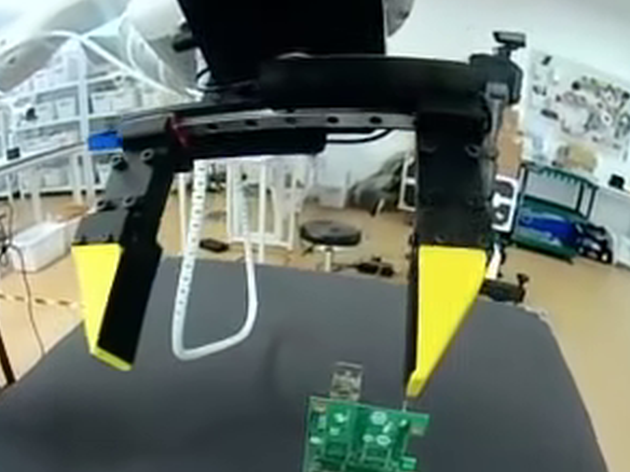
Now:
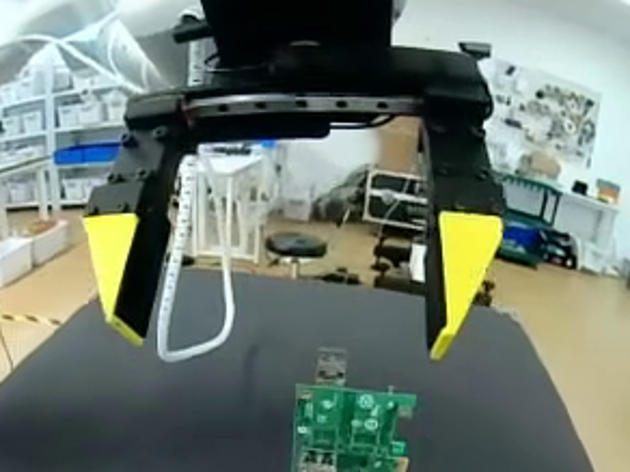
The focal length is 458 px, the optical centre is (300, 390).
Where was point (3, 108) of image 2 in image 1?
[36, 95]
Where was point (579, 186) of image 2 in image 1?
[615, 180]
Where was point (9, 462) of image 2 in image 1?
[32, 453]
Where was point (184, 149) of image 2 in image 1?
[177, 168]
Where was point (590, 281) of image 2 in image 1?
[625, 276]
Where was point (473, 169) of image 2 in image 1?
[462, 195]
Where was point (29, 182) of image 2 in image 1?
[62, 167]
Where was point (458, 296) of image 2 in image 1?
[434, 334]
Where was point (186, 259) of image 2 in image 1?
[219, 247]
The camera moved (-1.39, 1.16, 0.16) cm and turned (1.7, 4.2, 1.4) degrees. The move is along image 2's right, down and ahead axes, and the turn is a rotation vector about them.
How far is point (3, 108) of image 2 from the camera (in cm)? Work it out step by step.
In image 1: (36, 95)
Lens distortion: too large to triangulate
Estimated depth ≈ 356.3 cm
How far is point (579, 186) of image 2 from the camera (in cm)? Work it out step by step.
In image 1: (615, 180)
Lens distortion: too large to triangulate
Estimated depth ≈ 359.3 cm
